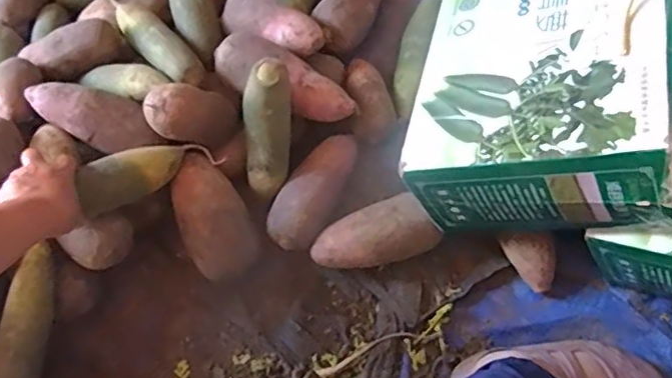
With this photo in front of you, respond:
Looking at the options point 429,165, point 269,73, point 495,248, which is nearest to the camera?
point 429,165

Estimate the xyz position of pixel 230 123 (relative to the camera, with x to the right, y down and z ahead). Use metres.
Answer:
(-0.135, -0.085, 0.784)

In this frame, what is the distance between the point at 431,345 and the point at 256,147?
1.054 feet

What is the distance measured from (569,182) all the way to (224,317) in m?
0.443

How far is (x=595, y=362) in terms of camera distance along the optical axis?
685mm

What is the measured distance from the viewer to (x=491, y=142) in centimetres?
61.4

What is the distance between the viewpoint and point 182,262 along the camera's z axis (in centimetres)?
79.0

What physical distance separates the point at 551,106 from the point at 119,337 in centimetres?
57.4

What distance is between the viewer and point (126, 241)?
0.722 m

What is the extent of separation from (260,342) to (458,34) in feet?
1.467

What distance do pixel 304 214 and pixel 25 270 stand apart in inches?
12.60

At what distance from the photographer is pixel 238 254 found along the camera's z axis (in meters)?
0.740

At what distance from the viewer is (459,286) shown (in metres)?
0.770

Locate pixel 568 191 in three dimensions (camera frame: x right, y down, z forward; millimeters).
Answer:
(229, 2, 595)

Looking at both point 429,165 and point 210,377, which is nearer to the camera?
point 429,165

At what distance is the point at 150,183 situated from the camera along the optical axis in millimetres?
709

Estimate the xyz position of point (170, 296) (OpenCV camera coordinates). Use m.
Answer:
(-0.208, 0.135, 0.782)

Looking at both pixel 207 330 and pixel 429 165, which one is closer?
pixel 429 165

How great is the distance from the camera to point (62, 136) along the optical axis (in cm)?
75.0

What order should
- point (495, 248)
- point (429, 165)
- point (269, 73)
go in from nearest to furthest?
point (429, 165) < point (269, 73) < point (495, 248)

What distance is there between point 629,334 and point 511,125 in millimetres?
327

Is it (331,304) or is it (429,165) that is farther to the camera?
(331,304)

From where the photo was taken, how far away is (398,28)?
90.1 cm
